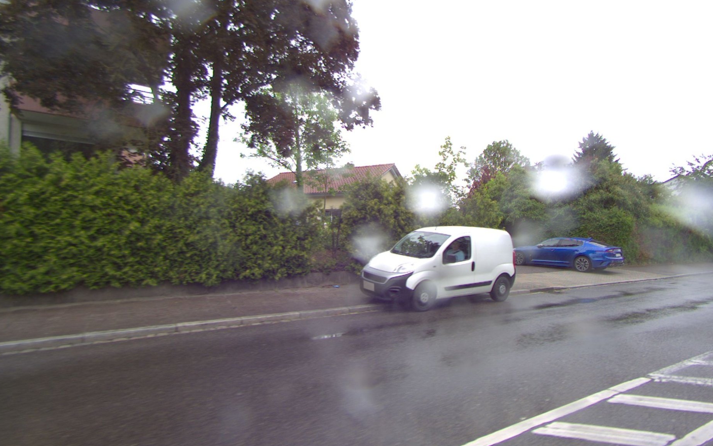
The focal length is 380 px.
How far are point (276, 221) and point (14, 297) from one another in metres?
5.13

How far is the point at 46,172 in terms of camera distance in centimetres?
726

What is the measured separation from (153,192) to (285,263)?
3.39 m

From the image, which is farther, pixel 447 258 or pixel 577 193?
pixel 577 193

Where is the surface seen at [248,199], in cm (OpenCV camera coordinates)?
(-255, -54, 903)

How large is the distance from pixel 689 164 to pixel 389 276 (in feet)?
183

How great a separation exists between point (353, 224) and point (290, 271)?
6.95ft

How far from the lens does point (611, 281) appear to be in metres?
12.2

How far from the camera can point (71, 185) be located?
747 cm

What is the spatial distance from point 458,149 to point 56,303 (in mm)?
14006

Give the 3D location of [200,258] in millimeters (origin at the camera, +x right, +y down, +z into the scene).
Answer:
(-3536, 771, 8662)

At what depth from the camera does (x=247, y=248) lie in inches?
359

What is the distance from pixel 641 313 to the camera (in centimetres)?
1905

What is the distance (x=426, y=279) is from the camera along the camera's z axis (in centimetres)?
782

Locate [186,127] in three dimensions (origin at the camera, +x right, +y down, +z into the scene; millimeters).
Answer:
(-3885, -2107, 8791)

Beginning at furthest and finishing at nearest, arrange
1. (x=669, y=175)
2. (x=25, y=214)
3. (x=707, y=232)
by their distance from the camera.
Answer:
1. (x=669, y=175)
2. (x=707, y=232)
3. (x=25, y=214)

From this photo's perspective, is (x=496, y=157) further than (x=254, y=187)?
Yes

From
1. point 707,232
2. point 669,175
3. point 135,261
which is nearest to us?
point 135,261

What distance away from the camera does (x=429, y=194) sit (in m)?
13.1

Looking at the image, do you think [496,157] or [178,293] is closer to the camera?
[178,293]

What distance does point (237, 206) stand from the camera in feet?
29.5

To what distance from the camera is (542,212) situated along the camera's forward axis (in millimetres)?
19254

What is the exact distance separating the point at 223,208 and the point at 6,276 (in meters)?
4.00
